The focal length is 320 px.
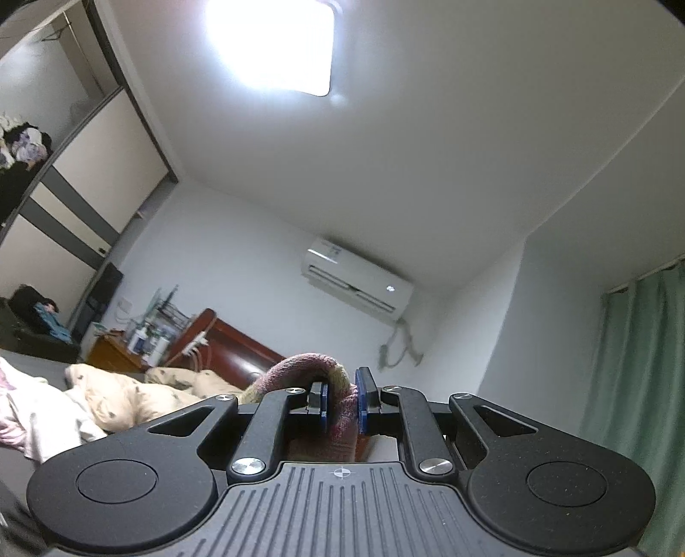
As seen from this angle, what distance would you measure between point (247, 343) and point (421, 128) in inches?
68.47

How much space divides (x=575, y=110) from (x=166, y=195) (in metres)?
3.01

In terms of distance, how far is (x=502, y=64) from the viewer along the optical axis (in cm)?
74.2

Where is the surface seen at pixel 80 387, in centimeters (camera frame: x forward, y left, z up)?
(77.1, 87.4, -30.3)

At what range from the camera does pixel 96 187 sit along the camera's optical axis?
1.69m

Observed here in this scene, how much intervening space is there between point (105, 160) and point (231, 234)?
3.991 feet

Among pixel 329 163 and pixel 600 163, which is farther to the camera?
pixel 329 163

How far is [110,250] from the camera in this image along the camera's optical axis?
7.056 ft

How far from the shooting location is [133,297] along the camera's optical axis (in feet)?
7.39

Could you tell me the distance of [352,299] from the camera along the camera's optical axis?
7.959 ft

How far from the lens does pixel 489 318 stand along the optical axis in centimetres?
144.3

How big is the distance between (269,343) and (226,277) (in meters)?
0.63

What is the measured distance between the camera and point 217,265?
2.40m

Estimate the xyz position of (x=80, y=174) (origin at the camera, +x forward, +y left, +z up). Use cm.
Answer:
(149.2, 175.2, 81.7)

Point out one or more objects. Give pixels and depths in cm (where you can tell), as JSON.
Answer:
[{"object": "red-brown headboard", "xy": [240, 347], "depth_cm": 215.4}, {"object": "air conditioner", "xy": [358, 281], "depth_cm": 234.9}, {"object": "green curtain", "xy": [638, 369]}]

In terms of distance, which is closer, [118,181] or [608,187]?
[608,187]

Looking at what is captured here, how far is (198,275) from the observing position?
2.36 m

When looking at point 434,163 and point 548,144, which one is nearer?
point 548,144
